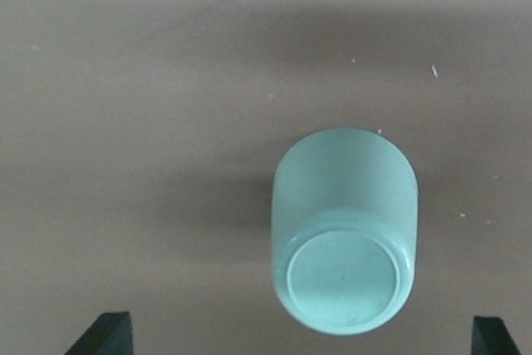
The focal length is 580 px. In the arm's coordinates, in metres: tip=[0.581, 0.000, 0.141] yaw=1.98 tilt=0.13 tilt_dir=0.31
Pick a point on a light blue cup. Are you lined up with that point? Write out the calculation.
Light blue cup: at (344, 184)
Going straight down, the gripper lands at: (318, 244)
Offset right in the image ≈ 0.011 m
Offset up in the image ≈ 0.012 m
Image right, in the arm's axes = (cos(yaw), sin(yaw)) = (cos(1.98), sin(1.98)) = (-0.398, 0.917)
Image up, in the arm's axes = (-sin(yaw), cos(yaw)) = (-0.917, -0.398)
Move = offset right × image right + offset up × image up = 0.011 × (-0.398, 0.917) + 0.012 × (-0.917, -0.398) = (-0.015, 0.005) m
New position = tip + move = (0.581, 0.000) + (-0.015, 0.005) = (0.566, 0.005) m
Length of the move = √((-0.015)² + 0.005²) = 0.016 m
Lined up (within 0.02 m)? 0.016 < 0.02, so yes
